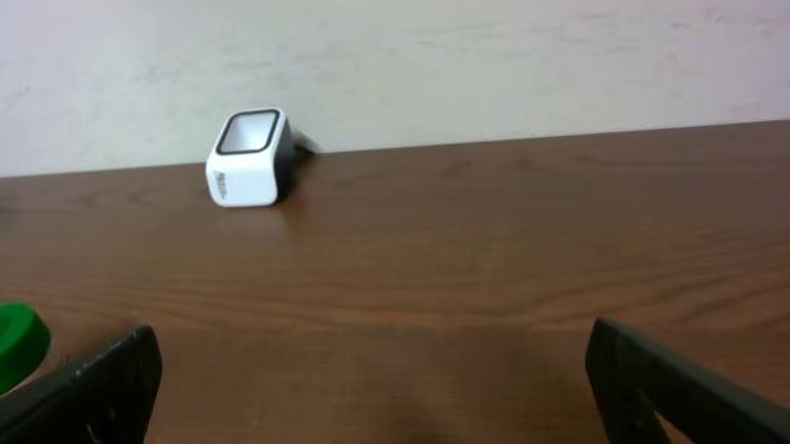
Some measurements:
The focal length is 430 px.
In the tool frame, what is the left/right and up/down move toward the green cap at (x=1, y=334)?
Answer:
224 mm to the left; 106 mm down
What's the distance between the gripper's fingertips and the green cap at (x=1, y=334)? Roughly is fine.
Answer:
278 mm
